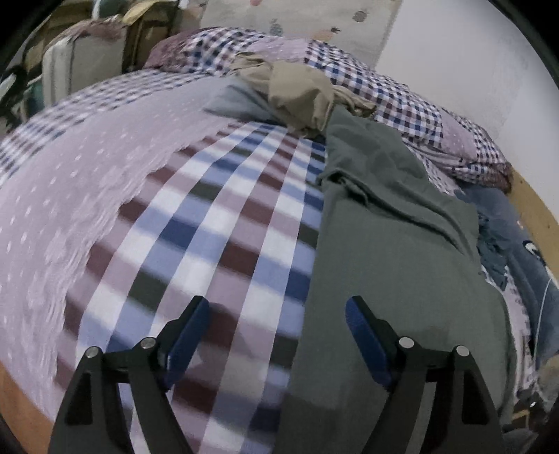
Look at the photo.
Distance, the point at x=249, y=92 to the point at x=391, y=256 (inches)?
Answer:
Approximately 14in
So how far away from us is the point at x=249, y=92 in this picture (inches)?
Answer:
Approximately 13in
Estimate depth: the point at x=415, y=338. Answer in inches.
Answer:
Approximately 6in
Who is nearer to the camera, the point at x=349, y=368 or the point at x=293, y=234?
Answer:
The point at x=349, y=368
